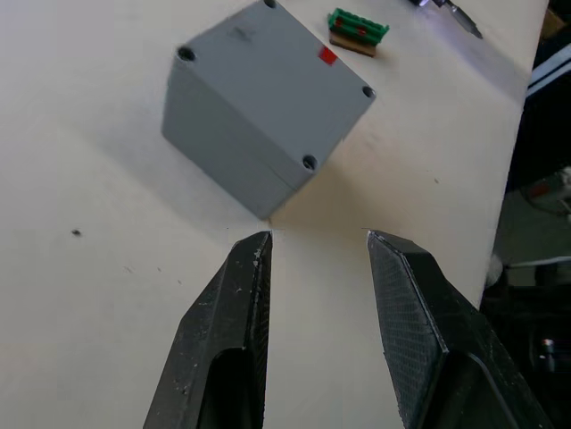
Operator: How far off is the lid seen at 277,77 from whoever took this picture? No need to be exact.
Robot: The depth is 16 centimeters.
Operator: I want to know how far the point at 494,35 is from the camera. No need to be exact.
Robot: Roughly 39 centimeters.
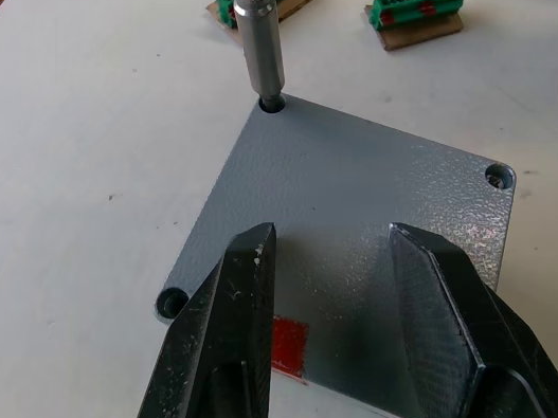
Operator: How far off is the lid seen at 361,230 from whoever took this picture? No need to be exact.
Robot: The depth is 11 centimeters.
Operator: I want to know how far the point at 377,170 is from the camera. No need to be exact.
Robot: Roughly 11 centimeters.
